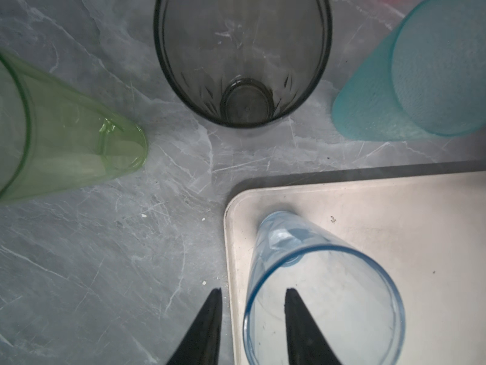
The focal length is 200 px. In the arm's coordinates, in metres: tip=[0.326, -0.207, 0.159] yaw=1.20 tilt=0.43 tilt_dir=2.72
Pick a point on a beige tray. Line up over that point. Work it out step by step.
Beige tray: pixel (448, 236)
Spot straight below the gripper: (253, 295)
Error right in the picture ≈ 0.240 m
Error up in the picture ≈ -0.014 m, after correcting for the viewing angle (in raw pixels, the point is above the landing spot)
Picture right, in the arm's axes = (cos(yaw), sin(yaw)) = (cos(1.20), sin(1.20)) = (0.362, 0.932)
Picture up, in the arm's axes = (-sin(yaw), cos(yaw)) = (-0.932, 0.362)
Move = error right × picture right + error up × picture up = 0.240 × (0.362, 0.932) + (-0.014) × (-0.932, 0.362) = (0.100, 0.219) m
New position = tip + move = (0.326, -0.207) + (0.100, 0.219) = (0.426, 0.012) m
Distance to move = √(0.100² + 0.219²) = 0.241 m
Already lined up (within 0.02 m)? 0.241 ≥ 0.02, so no
